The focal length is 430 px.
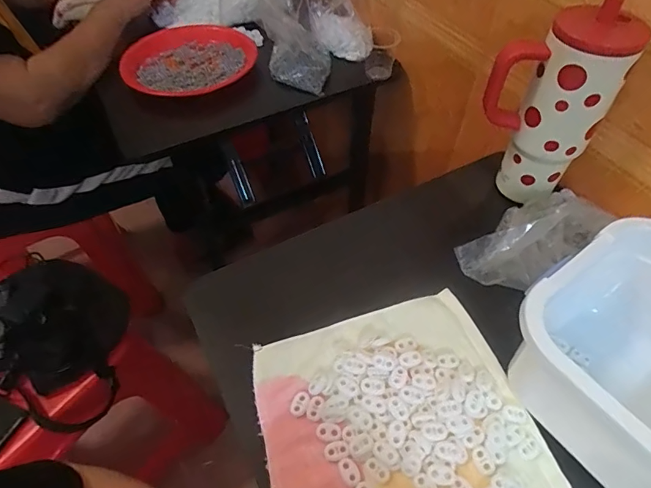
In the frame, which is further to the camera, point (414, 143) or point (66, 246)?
point (66, 246)

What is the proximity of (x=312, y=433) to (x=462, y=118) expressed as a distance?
0.55 meters

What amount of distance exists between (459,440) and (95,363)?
620 millimetres

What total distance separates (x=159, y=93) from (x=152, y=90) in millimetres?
15

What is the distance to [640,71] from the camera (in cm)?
44.7

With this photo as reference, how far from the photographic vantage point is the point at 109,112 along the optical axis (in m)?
0.76

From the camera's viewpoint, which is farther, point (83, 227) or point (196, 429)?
point (83, 227)

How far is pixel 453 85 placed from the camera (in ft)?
2.37

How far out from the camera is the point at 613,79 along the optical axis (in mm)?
414

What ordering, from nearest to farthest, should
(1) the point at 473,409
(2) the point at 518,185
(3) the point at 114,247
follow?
(1) the point at 473,409, (2) the point at 518,185, (3) the point at 114,247

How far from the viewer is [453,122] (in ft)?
2.43

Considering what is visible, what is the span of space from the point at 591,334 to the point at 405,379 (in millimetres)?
207

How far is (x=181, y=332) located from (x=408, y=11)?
3.729ft

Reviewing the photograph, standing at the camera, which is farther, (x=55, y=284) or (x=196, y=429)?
(x=196, y=429)

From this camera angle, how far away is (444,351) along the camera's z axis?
1.404 ft

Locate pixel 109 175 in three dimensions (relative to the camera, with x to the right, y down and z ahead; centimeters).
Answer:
(-48.6, -15.5, 96.0)

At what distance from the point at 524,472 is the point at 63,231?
3.440 ft

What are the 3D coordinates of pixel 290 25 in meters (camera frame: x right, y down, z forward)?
(-0.057, -0.363, 0.709)

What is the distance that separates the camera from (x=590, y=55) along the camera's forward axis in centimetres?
40.3

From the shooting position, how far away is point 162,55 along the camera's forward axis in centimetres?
81.5

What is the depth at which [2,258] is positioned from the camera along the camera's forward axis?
95.9 centimetres

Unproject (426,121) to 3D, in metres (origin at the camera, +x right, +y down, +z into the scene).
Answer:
(0.193, -0.236, 0.820)

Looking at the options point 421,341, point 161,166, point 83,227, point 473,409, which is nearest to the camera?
point 473,409
